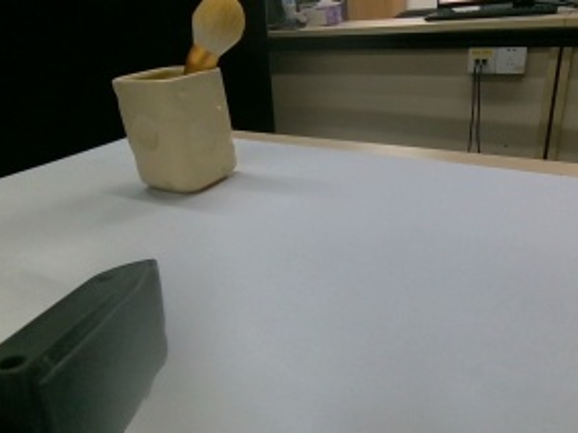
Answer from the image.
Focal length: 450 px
Operator: Which way, right or left, should the cup be shifted to be centred horizontally in the image?
Robot: Right.
Operator: Tell me the move, in the camera's own directions (left/right, up/down, forward/back), that brings the cup seen at x=172, y=103 to where the brush handle seen at x=203, y=60 is.
Robot: Right by 1.8 centimeters, up by 5.0 centimeters, forward by 2.8 centimeters.
Operator: Given a 5 centimeters finger opening, is the cup narrow enough? Yes or no?
Robot: No.
